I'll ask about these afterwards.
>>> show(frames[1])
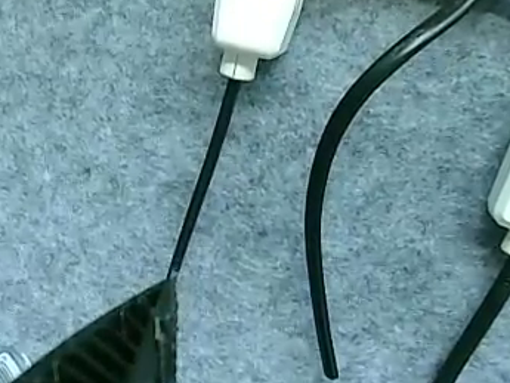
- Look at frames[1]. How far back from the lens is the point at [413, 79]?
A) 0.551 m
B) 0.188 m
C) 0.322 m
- B)
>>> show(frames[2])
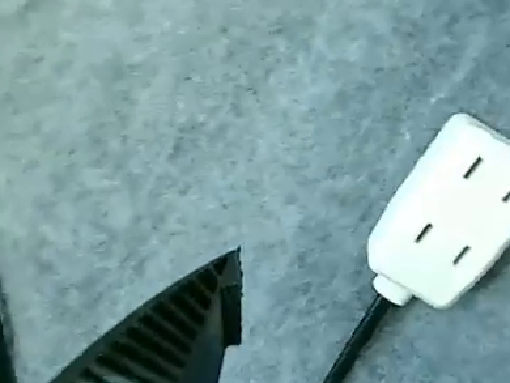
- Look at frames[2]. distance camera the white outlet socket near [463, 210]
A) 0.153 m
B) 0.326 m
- A)
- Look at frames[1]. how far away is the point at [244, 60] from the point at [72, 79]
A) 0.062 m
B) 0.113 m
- A)
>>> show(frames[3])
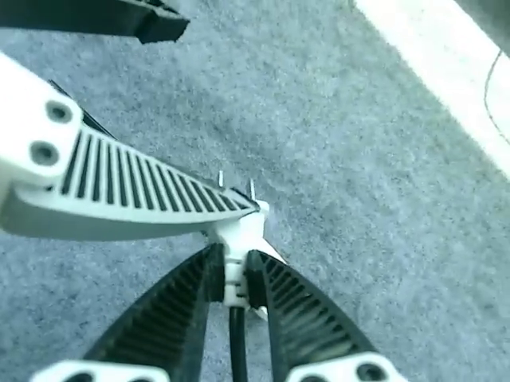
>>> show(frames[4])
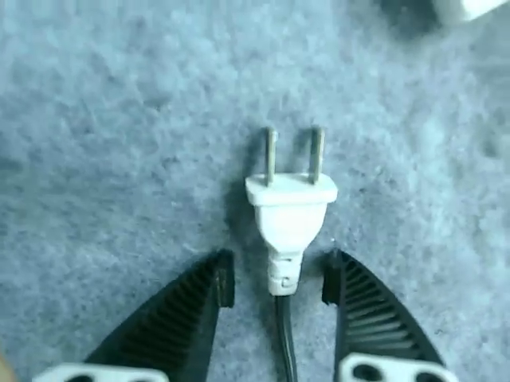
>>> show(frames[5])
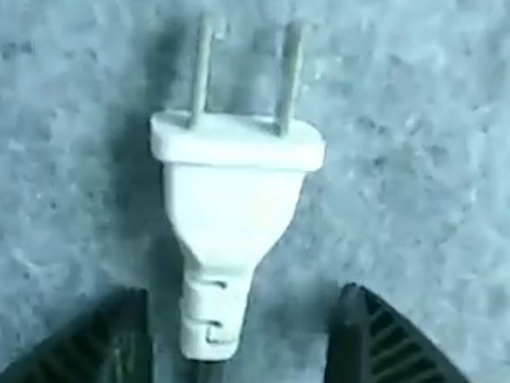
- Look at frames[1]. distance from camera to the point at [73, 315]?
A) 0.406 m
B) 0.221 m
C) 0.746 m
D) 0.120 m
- B)
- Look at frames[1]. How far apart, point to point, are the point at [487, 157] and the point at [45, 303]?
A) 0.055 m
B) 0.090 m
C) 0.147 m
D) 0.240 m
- C)
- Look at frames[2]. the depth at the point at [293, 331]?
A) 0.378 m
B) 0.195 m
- B)
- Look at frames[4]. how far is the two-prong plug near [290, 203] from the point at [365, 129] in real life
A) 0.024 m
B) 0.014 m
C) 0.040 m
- C)
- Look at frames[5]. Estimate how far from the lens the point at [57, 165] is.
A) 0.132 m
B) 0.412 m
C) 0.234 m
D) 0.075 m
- A)
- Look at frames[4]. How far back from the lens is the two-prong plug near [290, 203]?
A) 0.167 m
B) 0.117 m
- B)
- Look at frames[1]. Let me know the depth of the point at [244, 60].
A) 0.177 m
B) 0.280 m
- A)
